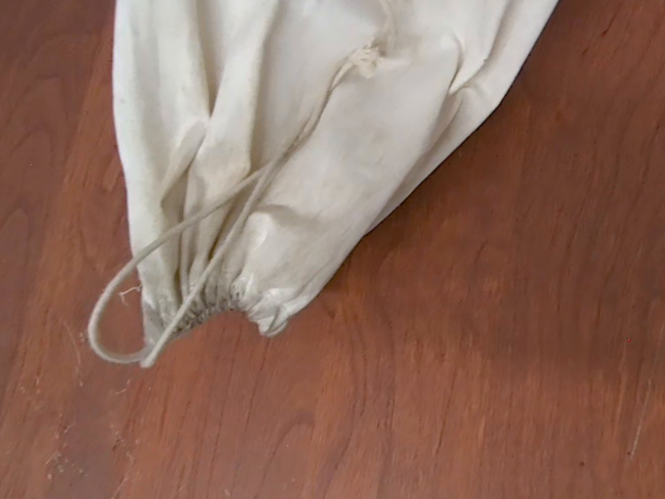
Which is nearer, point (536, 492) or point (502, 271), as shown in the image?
point (536, 492)

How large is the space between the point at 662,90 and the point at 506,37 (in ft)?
0.245

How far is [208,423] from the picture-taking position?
0.837ft

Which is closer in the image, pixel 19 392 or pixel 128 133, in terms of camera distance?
pixel 128 133

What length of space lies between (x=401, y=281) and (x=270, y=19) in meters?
0.105

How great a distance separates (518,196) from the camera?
235mm

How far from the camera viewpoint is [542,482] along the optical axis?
0.210 metres

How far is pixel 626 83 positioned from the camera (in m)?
0.230

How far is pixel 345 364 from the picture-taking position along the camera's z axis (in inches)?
9.54

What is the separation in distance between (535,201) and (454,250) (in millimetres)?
38

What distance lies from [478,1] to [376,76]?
43mm

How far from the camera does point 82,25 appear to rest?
32.2 centimetres

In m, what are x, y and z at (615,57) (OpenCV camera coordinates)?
(0.117, -0.074, 0.234)

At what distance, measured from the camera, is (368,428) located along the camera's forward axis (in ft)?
0.768

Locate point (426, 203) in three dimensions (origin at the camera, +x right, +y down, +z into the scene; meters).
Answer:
(0.040, -0.018, 0.246)

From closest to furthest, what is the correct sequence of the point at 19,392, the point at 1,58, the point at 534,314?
the point at 534,314, the point at 19,392, the point at 1,58

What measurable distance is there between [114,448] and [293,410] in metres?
0.080

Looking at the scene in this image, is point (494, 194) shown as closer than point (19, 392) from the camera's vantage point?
Yes

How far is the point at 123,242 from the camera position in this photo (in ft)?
0.938

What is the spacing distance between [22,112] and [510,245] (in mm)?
249

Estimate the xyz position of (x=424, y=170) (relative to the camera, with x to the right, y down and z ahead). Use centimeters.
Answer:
(3.5, -2.7, 21.6)

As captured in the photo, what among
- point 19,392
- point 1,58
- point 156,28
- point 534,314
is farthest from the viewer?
point 1,58

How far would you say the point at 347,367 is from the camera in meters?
0.242
